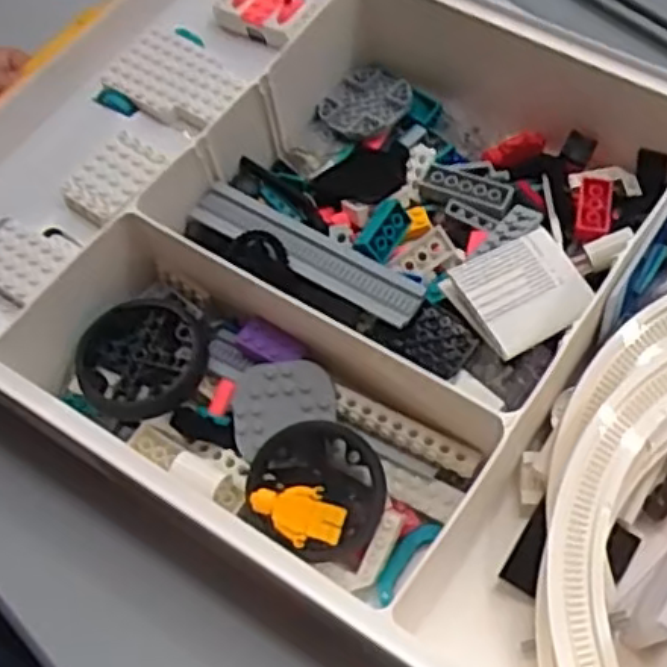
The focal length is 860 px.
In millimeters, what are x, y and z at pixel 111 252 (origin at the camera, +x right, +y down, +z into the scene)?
(-104, -37, 424)

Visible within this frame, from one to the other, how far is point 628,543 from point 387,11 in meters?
0.308

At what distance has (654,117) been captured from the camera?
1.391ft

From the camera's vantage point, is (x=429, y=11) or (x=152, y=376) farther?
(x=429, y=11)

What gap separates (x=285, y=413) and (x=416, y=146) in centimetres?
17.3

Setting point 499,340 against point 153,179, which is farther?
point 153,179

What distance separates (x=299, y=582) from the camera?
0.309 meters

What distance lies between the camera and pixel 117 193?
430mm

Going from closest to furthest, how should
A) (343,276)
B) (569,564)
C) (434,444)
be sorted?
(569,564) → (434,444) → (343,276)

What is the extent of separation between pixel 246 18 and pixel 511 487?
29.4 cm

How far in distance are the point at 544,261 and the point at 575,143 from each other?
0.089m

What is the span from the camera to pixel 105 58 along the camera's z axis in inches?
19.06

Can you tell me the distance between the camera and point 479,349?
0.393 metres

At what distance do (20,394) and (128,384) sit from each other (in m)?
0.055

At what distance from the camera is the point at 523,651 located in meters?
0.349

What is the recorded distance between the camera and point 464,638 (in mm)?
356

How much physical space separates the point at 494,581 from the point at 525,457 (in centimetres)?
5.8

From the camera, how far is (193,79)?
469 millimetres

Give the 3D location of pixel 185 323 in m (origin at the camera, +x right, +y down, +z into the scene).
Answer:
(-0.068, -0.004, 0.412)

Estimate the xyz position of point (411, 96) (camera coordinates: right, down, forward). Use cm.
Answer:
(4.4, -13.1, 48.7)

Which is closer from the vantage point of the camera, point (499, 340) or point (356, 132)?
point (499, 340)

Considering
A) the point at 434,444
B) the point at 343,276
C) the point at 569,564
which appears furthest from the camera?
the point at 343,276

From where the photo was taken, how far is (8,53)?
0.493m
